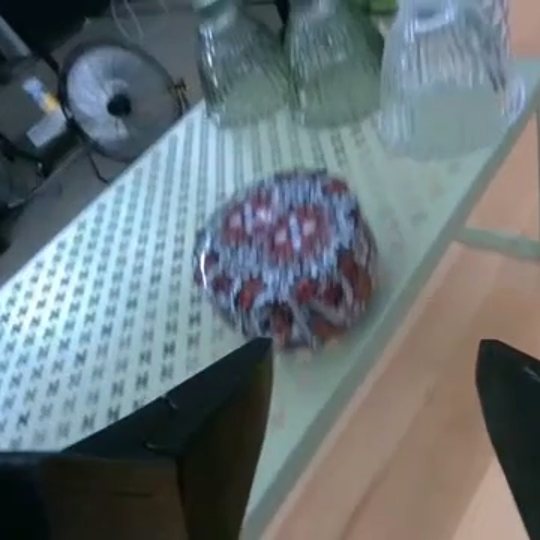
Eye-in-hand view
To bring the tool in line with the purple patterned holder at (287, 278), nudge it left.
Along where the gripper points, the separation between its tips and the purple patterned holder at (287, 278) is 0.045m.
